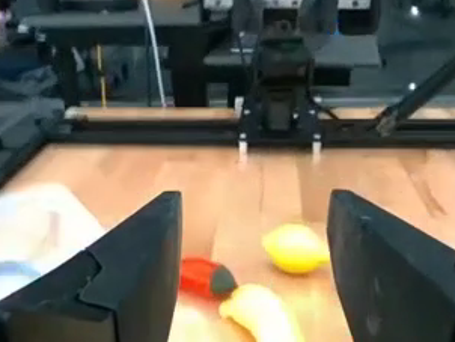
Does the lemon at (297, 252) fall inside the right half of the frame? yes
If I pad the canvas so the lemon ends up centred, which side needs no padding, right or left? left
